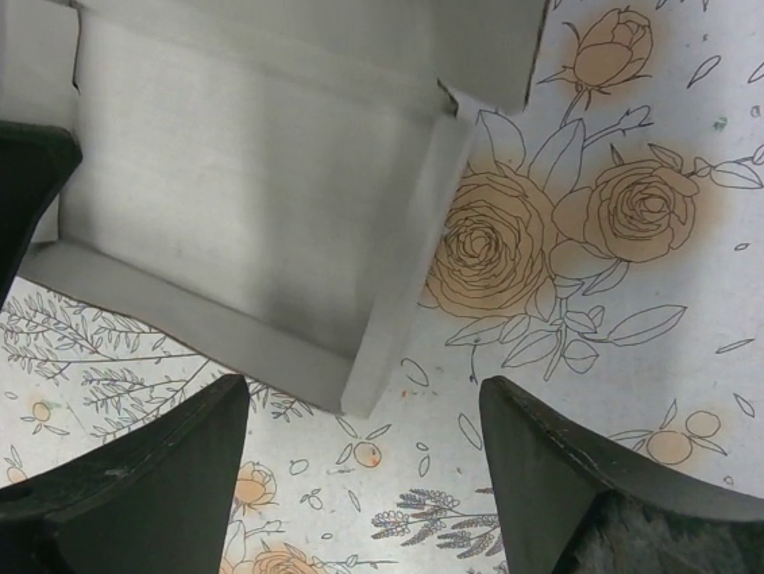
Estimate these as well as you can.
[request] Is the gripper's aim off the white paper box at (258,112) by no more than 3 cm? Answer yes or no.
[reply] no
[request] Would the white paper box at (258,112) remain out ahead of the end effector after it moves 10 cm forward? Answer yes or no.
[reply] no
